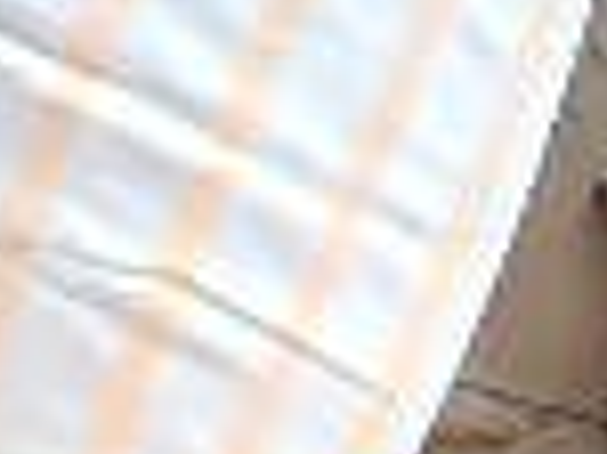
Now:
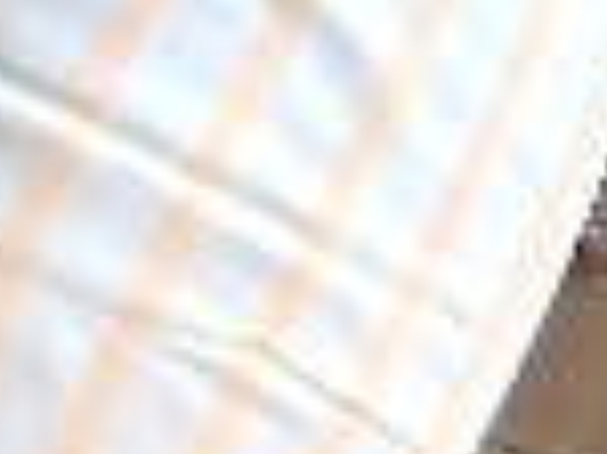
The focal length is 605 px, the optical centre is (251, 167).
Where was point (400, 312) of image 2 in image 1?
[343, 224]
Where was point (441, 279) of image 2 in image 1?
[387, 183]
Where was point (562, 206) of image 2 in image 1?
[528, 95]
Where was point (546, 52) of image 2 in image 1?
out of view
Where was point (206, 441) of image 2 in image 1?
[118, 395]
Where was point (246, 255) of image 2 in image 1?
[145, 161]
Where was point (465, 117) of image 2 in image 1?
out of view
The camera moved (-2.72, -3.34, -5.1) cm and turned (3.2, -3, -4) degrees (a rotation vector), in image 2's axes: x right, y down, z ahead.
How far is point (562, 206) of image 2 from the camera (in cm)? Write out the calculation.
Match in image 1: (528, 95)
Lens distortion: too large to triangulate
Depth by eye ≈ 33.7 cm
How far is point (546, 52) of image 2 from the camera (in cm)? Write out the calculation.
Match in image 1: out of view, so can't triangulate
Depth by eye ≈ 32.4 cm
